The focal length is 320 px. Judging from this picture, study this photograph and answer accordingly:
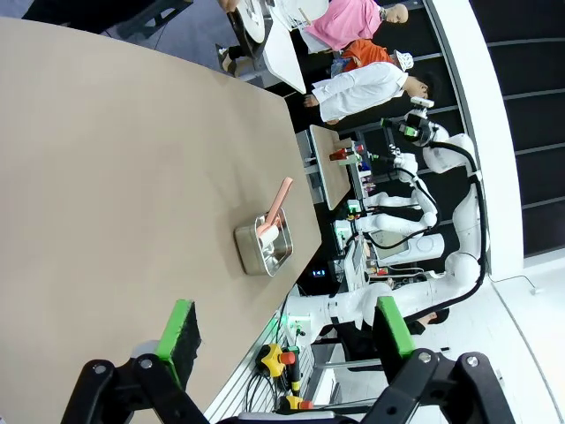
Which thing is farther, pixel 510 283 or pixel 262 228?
pixel 510 283

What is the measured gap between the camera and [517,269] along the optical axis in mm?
3871

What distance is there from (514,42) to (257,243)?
4892 mm

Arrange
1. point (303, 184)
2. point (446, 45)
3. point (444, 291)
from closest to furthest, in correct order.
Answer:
1. point (444, 291)
2. point (303, 184)
3. point (446, 45)

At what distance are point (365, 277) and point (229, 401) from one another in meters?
2.263

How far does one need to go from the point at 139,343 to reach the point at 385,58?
3.220 m

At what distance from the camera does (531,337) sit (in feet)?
8.223

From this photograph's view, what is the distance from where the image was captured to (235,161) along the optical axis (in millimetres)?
708

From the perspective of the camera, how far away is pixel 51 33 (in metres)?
0.282

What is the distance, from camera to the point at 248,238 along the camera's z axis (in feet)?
2.042

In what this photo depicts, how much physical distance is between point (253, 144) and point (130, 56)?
1.438ft

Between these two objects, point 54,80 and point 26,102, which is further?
point 54,80

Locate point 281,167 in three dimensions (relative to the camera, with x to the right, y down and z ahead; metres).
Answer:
(0.000, -0.153, 0.984)

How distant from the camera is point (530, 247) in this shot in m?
3.828

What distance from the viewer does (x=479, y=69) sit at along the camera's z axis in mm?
3483

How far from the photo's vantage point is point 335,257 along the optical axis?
220.1 centimetres

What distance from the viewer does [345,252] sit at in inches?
89.65

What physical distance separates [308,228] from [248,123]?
456 millimetres

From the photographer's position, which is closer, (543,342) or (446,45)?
(543,342)

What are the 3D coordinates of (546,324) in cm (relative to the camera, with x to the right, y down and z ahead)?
(295.7, 120.1, 256.0)

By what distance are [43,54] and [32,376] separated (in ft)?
1.172

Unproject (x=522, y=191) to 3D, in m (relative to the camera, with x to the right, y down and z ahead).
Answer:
(3.447, -0.369, 3.681)

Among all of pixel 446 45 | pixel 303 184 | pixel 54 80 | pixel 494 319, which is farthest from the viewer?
pixel 446 45
